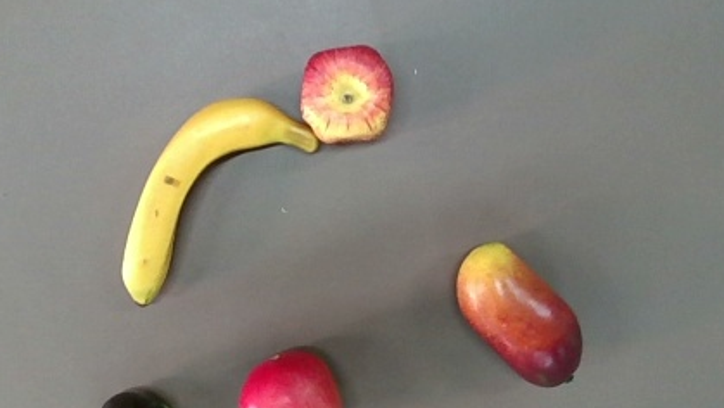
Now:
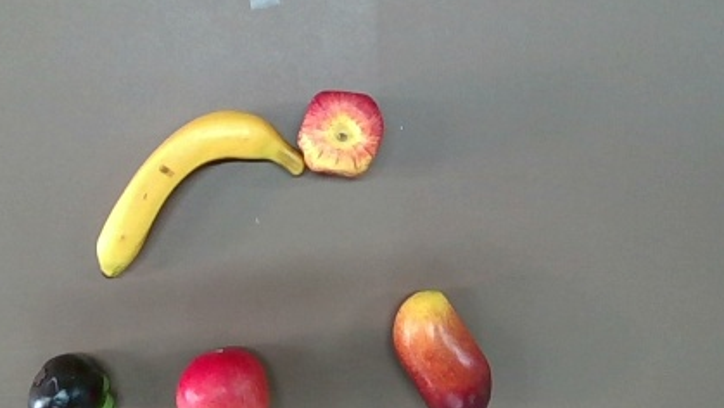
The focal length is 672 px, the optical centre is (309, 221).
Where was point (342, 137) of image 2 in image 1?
[348, 99]
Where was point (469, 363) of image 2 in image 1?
[549, 315]
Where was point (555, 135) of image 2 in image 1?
[594, 36]
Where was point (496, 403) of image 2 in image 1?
[592, 351]
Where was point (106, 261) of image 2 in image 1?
[135, 290]
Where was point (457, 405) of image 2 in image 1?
[546, 363]
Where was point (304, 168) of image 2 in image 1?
[318, 142]
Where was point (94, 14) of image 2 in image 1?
[59, 33]
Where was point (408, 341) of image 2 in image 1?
[476, 305]
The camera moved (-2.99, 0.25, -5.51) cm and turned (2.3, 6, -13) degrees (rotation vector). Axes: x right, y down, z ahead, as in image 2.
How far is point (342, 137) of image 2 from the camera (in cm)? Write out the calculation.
In image 1: (348, 99)
Lens distortion: small
With the camera's turn undone = (348, 99) rotated by (-2.3, -6, 13) degrees = (301, 131)
Disparity in x = 301 - 342 = -41 px
Pixels from centre = 301 - 309 = -8 px
Depth = (focal length * move right - pixels from centre * move ahead) / disparity = (672 * (-2.99) - (-8) * (-5.51)) / (-41) = (-2009.28 - 44.08) / (-41) = -2053.36 / (-41) = 50.1 cm
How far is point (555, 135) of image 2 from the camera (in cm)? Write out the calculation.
In image 1: (594, 36)
Lens distortion: small
With the camera's turn undone = (594, 36) rotated by (-2.3, -6, 13) degrees = (542, 129)
Disparity in x = 542 - 555 = -13 px
Pixels from centre = 542 - 309 = 233 px
Depth = (focal length * move right - pixels from centre * move ahead) / disparity = (672 * (-2.99) - 233 * (-5.51)) / (-13) = (-2009.28 - (-1283.83)) / (-13) = -725.45 / (-13) = 55.8 cm
